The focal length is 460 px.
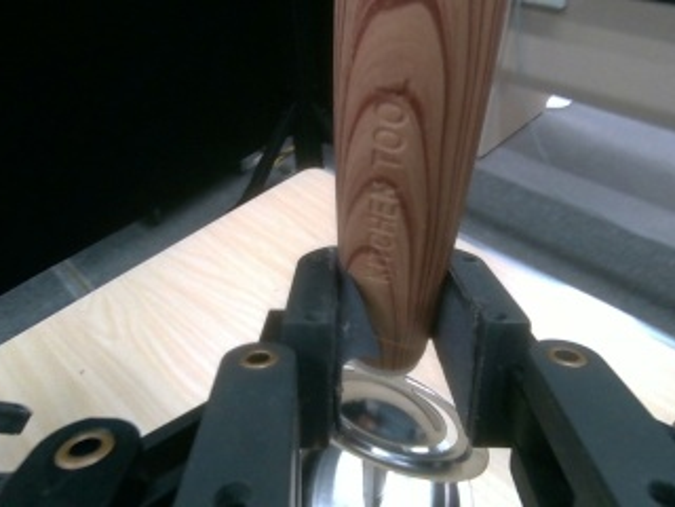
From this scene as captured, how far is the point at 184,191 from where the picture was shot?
1.514 meters

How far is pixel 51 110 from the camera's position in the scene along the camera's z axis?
1090 mm

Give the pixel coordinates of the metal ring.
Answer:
(395, 423)

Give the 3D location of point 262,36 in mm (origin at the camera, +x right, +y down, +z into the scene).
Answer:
(-241, -700, 1481)

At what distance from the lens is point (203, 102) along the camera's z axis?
1.418 metres

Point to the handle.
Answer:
(416,159)

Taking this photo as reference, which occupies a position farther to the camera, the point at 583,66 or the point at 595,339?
the point at 583,66

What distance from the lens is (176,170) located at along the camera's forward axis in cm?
144.9

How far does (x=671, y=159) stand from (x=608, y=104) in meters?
0.760

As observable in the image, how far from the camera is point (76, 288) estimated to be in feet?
4.865

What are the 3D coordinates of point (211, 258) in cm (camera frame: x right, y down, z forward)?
(-15.0, 0.6, 55.3)

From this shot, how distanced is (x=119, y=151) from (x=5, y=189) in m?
0.288

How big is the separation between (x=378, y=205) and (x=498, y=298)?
0.090 feet

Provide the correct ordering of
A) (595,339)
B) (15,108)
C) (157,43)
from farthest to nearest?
1. (157,43)
2. (15,108)
3. (595,339)

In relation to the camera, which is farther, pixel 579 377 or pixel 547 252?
pixel 547 252

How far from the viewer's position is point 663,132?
7.480 ft

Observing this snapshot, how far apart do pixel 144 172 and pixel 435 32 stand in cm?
143.3

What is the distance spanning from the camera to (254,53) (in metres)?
1.485

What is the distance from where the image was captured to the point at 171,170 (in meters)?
1.435
